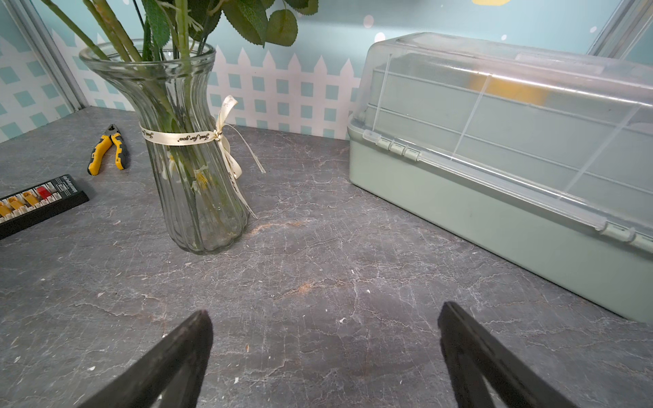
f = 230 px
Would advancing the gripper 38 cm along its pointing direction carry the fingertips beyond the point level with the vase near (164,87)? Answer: yes
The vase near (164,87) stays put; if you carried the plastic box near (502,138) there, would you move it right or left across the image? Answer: left
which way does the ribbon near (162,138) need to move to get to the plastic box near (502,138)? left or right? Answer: right
